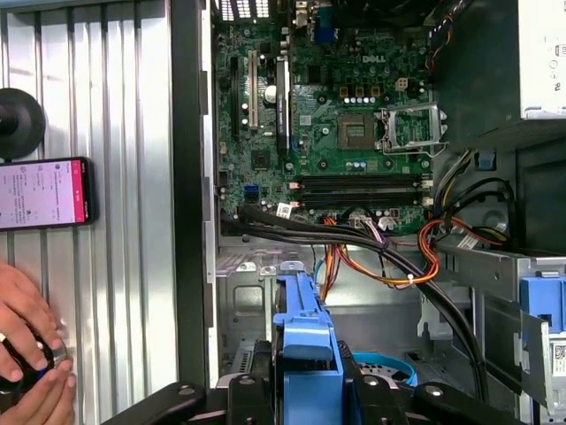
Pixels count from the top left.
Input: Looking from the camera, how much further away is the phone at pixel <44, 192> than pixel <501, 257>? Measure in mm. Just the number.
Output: 128
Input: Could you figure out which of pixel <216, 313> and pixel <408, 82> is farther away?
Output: pixel <408, 82>
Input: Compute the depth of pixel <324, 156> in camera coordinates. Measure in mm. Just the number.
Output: 402
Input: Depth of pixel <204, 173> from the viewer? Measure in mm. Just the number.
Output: 249
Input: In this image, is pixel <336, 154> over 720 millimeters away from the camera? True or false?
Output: False
